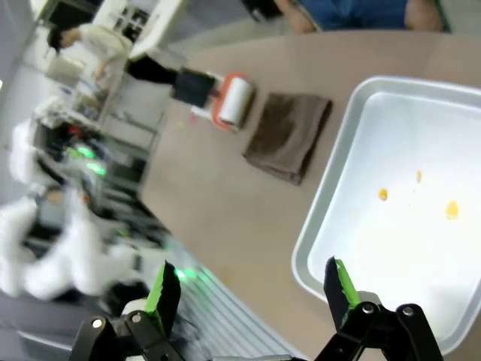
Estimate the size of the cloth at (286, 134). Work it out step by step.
Physical size ≈ 17.0 cm
Edge pixels: (270, 173), (303, 94)
Apparent size = √((303 - 270)² + (173 - 94)²) = 86 px
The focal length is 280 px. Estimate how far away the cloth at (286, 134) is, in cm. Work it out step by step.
Distance = focal length · physical size / apparent size = 280 · 17.0 / 86 = 55.3 cm
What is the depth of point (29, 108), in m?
3.97
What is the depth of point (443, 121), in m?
0.32
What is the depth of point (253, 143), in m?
0.59
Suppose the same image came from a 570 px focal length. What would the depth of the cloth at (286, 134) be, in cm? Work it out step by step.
Distance = focal length · physical size / apparent size = 570 · 17.0 / 86 = 112.7 cm
